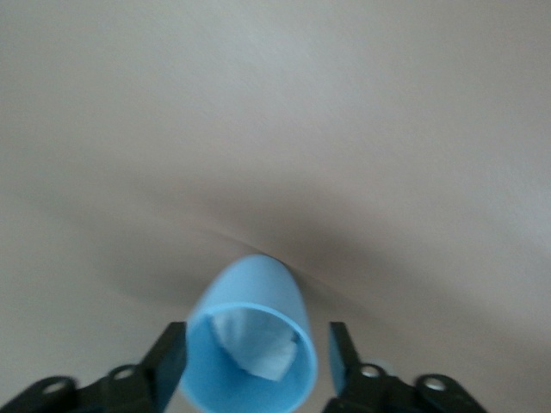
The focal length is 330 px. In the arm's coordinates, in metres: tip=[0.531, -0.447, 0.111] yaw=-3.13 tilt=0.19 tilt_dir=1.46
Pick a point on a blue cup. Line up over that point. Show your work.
Blue cup: at (256, 286)
Where the gripper would land: (263, 285)
Gap right in the picture ≈ -0.003 m
Gap up in the picture ≈ 0.004 m
Picture right, in the arm's axes = (cos(yaw), sin(yaw)) = (cos(-3.13), sin(-3.13)) = (-1.000, -0.012)
Picture up, in the arm's axes = (-sin(yaw), cos(yaw)) = (0.012, -1.000)
Move = gap right × picture right + gap up × picture up = -0.003 × (-1.000, -0.012) + 0.004 × (0.012, -1.000) = (0.003, -0.004) m
Target = tip + move = (0.531, -0.447) + (0.003, -0.004) = (0.534, -0.451) m
Distance to move = √(0.003² + (-0.004)²) = 0.005 m
Lined up to begin with (within 0.02 m)? 0.005 < 0.02, so yes
